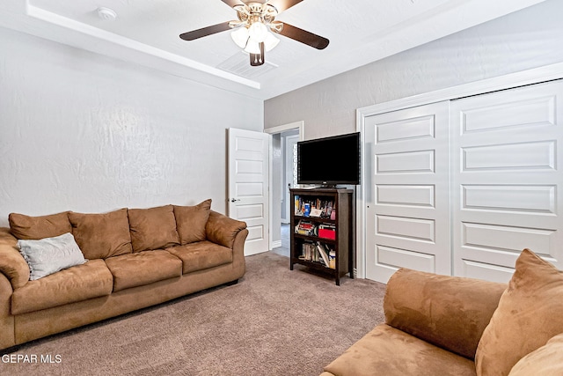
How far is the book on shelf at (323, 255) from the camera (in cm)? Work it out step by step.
Edges: (318, 242), (329, 266)
Physical size ~ 34.7 cm
Apparent size = sqrt((329 - 318)**2 + (266 - 242)**2) = 26 px
Focal length ~ 280 px
Distance = focal length * physical size / apparent size = 280 * 34.7 / 26 = 373.7 cm
